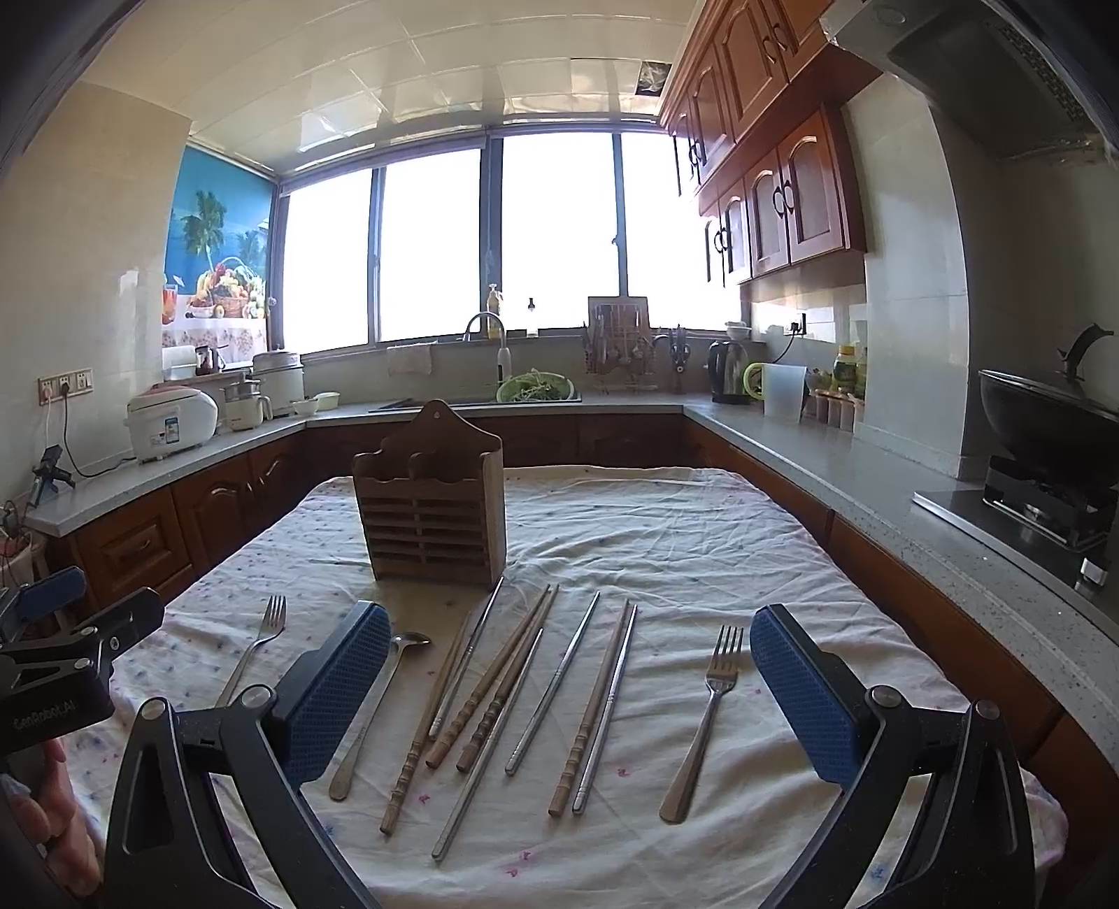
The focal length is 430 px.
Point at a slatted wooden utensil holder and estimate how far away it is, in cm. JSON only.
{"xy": [433, 487], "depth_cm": 39.5}
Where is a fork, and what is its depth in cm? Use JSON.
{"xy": [724, 661], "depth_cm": 29.7}
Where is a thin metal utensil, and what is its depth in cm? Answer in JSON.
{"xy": [568, 654], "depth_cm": 32.1}
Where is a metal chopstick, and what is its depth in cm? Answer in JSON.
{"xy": [623, 652], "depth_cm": 32.1}
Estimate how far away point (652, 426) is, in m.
1.430
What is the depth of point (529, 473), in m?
0.728
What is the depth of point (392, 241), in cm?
193.3
